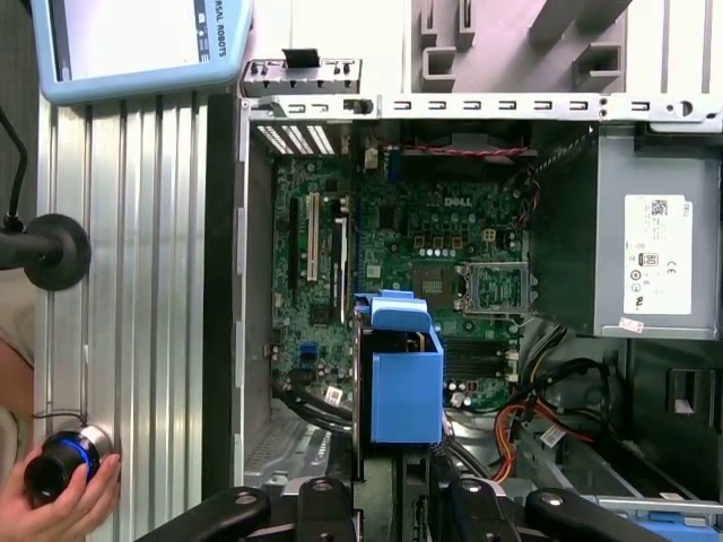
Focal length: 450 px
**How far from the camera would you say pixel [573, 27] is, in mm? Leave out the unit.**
438

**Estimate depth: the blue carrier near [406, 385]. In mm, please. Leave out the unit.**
123

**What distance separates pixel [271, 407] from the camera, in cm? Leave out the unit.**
45.6

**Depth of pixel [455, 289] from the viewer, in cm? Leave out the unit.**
43.5

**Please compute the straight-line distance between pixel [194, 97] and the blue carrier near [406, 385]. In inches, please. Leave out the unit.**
17.8

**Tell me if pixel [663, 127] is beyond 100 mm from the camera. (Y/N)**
Y.

